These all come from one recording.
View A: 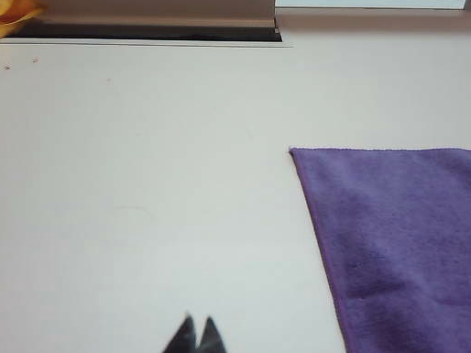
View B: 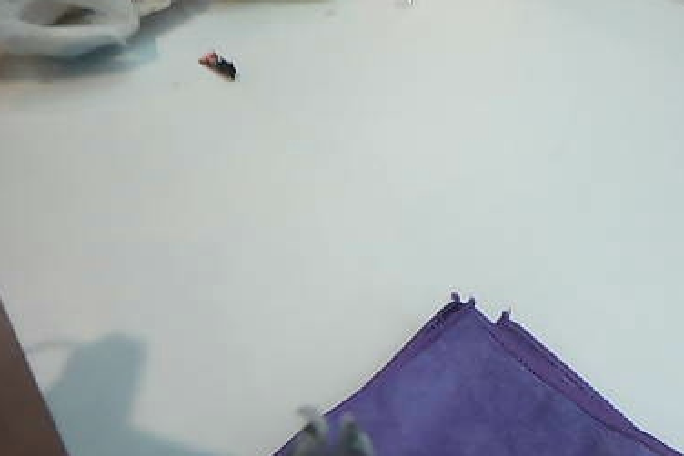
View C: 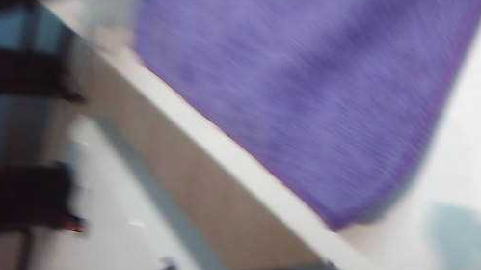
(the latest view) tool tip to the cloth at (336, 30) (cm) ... 14
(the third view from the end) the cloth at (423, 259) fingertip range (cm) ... 19
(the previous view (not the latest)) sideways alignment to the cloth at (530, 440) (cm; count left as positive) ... -6
